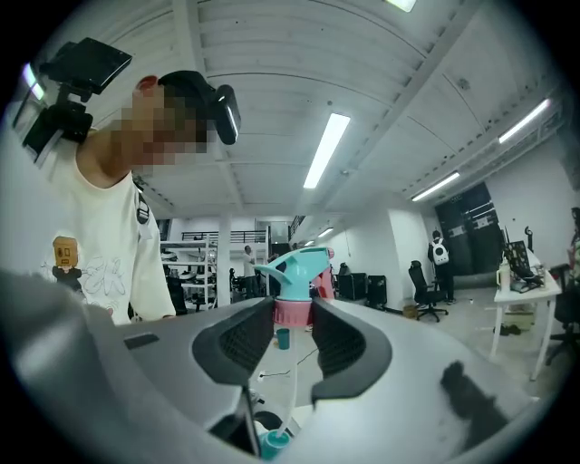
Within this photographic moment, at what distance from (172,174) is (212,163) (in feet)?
2.964

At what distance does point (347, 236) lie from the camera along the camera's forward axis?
4.619m

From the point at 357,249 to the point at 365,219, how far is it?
98.3 centimetres

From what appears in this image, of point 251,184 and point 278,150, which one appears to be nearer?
point 278,150

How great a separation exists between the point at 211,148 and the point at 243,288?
180.10 inches

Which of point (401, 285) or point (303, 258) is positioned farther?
point (401, 285)

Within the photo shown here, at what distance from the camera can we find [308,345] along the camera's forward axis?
186.6cm

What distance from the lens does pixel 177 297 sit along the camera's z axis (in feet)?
5.538

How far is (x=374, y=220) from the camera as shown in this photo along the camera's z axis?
11.244ft

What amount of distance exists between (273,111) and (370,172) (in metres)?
2.139

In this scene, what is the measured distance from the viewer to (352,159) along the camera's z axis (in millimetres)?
2084

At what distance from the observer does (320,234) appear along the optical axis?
5811 millimetres

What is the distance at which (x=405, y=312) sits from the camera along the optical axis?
2.125 m

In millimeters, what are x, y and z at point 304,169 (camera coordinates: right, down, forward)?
(186, -1131, 2294)

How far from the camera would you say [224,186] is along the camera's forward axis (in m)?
2.538

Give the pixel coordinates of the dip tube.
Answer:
(294, 368)

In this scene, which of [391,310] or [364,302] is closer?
[391,310]

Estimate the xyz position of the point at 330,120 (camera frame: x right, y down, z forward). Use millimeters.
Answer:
(348, -1068, 1056)
